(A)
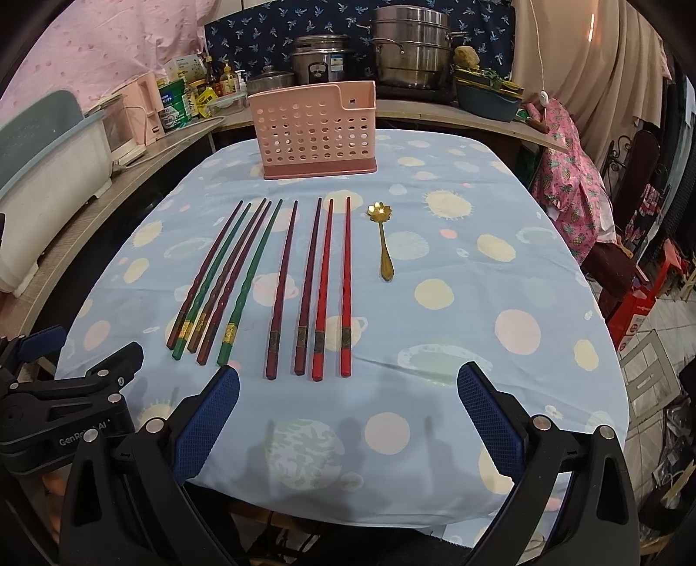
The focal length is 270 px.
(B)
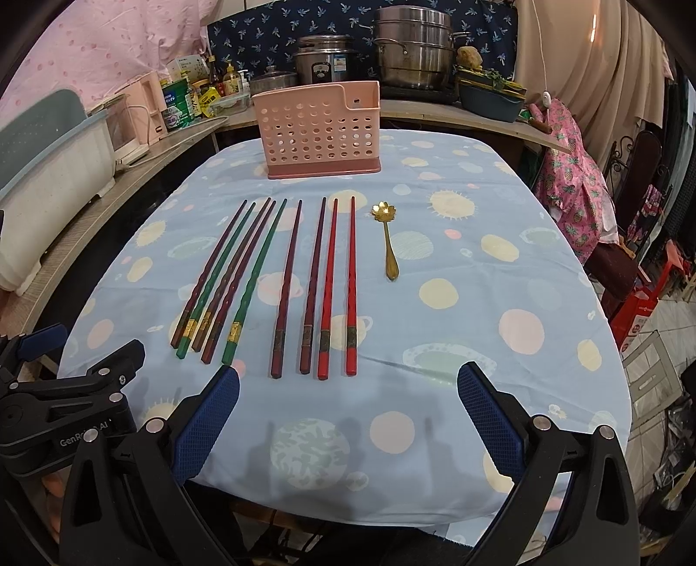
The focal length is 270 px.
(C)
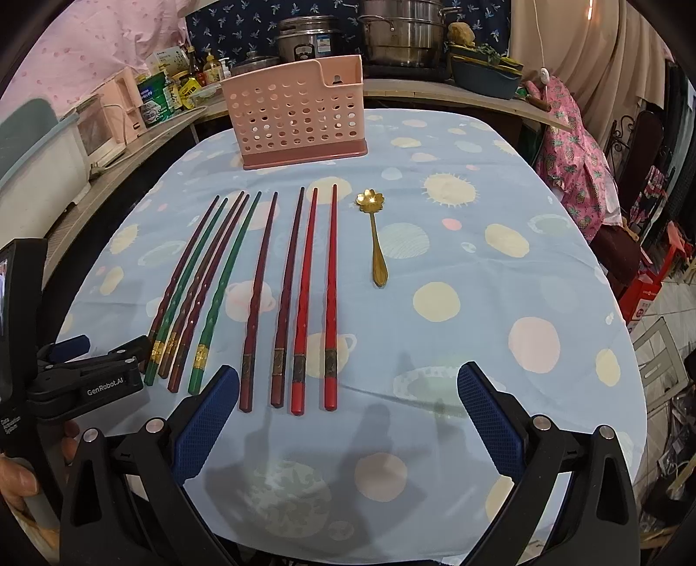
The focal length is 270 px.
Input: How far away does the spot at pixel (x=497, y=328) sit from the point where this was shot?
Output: 17.4 cm
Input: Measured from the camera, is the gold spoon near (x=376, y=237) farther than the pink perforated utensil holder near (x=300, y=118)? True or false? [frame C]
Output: false
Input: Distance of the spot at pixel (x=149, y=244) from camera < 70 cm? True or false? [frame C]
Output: true
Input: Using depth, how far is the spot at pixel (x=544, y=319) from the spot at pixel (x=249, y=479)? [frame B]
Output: 27.6 cm
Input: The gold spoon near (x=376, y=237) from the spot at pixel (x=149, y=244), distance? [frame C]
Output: 28.6 cm
